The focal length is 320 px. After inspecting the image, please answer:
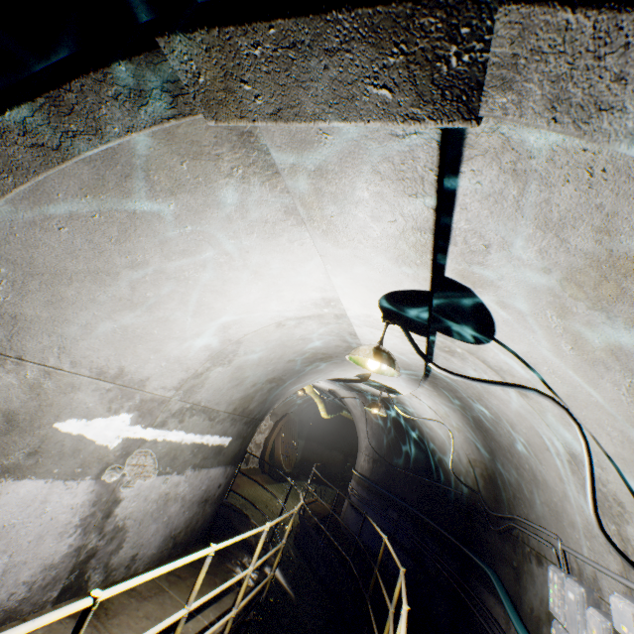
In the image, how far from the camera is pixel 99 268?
2.30m

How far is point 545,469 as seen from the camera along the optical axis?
3.14 meters

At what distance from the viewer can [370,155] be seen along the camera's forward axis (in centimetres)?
137

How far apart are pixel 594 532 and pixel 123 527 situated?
474cm

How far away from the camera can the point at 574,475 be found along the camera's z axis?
2565 millimetres

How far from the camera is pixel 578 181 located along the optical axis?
1.10 meters

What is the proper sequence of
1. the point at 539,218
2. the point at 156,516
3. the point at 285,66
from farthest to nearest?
the point at 156,516
the point at 539,218
the point at 285,66

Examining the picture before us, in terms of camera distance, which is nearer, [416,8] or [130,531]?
[416,8]

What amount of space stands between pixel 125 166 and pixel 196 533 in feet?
18.9

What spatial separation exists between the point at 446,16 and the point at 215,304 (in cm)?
279

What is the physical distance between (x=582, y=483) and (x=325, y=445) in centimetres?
1918

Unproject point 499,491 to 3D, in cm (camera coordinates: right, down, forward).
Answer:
(275, 263, 478)

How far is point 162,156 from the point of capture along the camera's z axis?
1775mm

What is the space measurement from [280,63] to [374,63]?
309 millimetres

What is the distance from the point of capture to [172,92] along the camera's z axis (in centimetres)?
127

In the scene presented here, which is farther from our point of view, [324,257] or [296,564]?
[296,564]

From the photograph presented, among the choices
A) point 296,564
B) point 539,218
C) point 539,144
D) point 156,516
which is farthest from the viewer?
point 296,564

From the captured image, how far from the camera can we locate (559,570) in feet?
9.83

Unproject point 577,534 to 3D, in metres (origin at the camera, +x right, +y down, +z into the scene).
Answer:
(2.30, 1.91, 2.79)

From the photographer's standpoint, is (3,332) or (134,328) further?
(134,328)

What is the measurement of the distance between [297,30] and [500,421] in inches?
162

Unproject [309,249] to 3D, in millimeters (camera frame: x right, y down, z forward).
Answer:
(-63, -536, 2524)

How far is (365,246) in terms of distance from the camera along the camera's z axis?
6.64 feet
